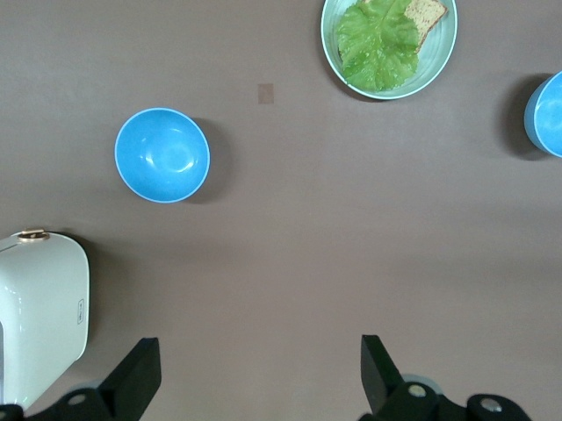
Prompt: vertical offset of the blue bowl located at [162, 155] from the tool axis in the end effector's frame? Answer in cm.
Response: Move the gripper 12.1 cm up.

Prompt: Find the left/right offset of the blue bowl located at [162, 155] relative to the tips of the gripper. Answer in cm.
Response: Maybe 17.9 cm left.

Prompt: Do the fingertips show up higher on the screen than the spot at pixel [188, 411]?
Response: Yes.

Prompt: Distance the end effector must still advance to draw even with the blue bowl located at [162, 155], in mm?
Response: 379 mm.

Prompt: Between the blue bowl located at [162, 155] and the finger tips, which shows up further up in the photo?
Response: In the photo, the blue bowl located at [162, 155] appears further up.

